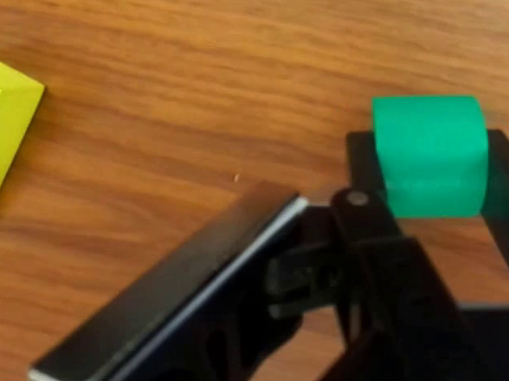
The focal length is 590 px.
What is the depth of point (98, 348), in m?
0.084
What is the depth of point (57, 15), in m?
0.212
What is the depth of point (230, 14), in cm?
20.5
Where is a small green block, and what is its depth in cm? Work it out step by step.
Location: (427, 126)
Endpoints: (429, 95), (432, 217)
Size in pixels = sqrt((432 - 429)^2 + (217 - 95)^2) = 122 px
Physical size ≈ 3.4 cm
Depth = focal length * physical size / size in pixels = 590 * 3.4 / 122 = 16.4 cm
